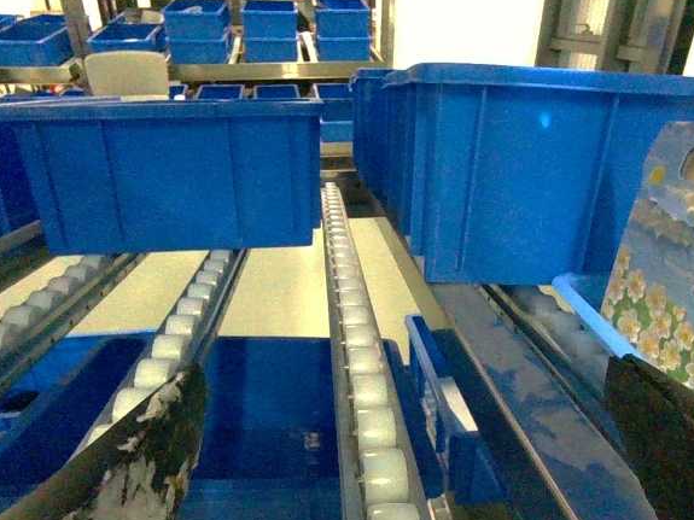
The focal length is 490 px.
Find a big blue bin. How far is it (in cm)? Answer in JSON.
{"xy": [209, 173], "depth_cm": 55.2}
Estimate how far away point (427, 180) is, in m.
0.39
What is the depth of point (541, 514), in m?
0.21
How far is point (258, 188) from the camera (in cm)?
56.8
